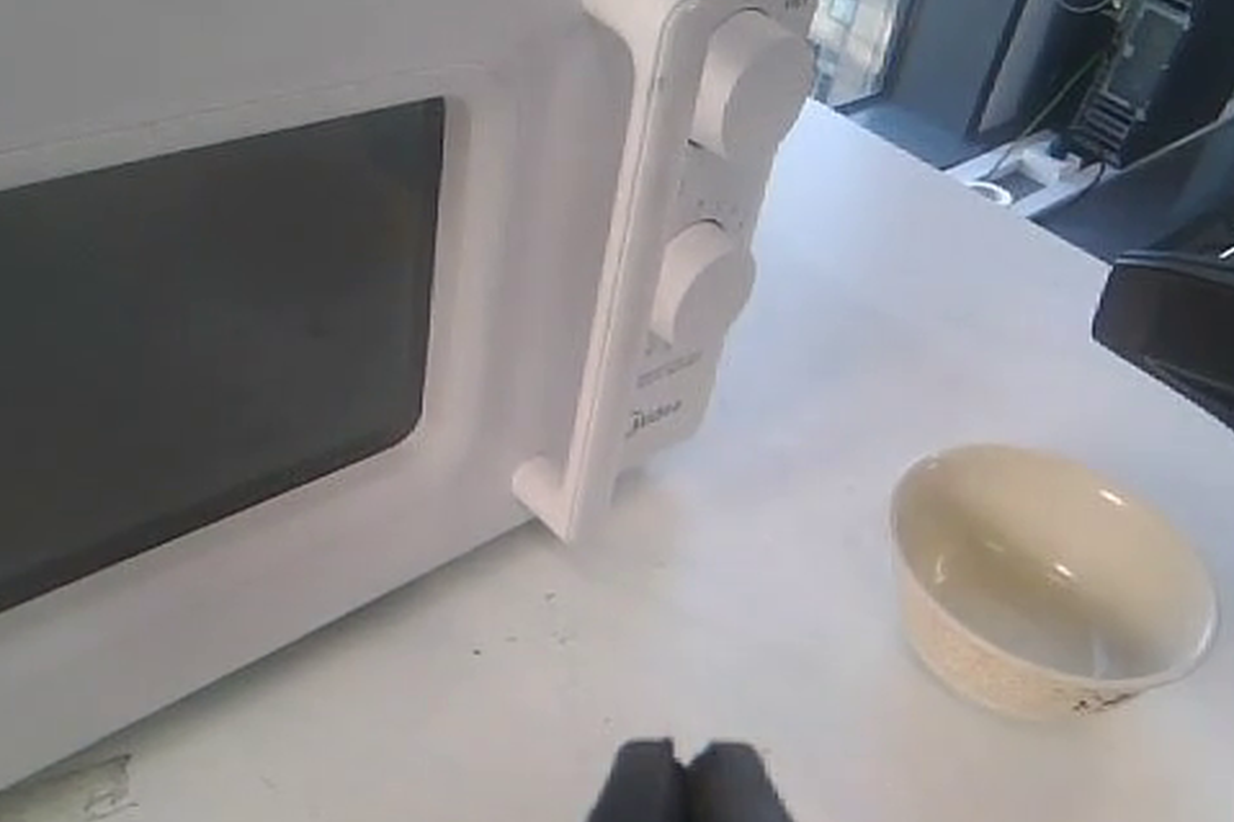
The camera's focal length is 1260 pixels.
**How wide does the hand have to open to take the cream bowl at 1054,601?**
11.5 cm

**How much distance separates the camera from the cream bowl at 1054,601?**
50.6 cm

